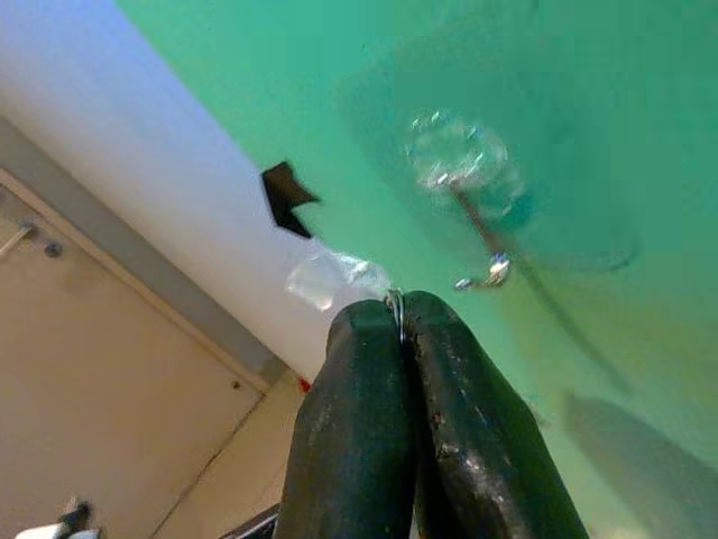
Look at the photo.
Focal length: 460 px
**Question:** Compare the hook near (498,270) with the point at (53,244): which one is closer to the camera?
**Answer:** The hook near (498,270) is nearer.

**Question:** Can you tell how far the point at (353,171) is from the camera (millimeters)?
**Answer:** Approximately 127 millimeters.

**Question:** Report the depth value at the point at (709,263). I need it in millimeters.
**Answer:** Roughly 75 millimeters from the viewpoint.

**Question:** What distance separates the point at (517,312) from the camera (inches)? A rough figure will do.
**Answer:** Roughly 5 inches.

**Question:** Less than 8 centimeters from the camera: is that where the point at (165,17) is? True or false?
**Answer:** False

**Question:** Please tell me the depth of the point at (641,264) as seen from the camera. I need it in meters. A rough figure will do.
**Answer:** I'd estimate 0.09 meters.

